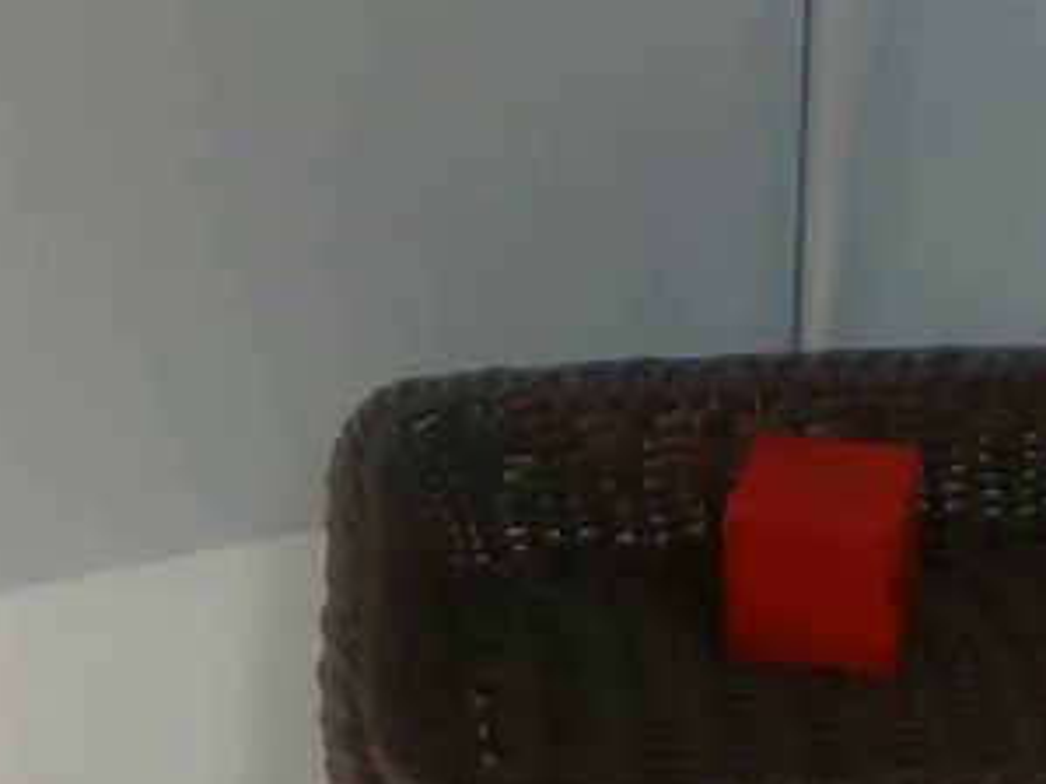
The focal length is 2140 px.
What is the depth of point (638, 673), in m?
0.619
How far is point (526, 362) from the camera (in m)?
0.674
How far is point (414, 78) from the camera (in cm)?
59.5
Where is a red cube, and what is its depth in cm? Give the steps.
Pixel: (820, 547)
Edge pixels: (807, 665), (830, 439)
Size in pixels = sqrt((830 - 807)^2 + (665 - 439)^2) = 227 px
Physical size: about 6.6 cm
Distance from the camera = focal length * physical size / size in pixels = 2140 * 6.6 / 227 = 62.2 cm
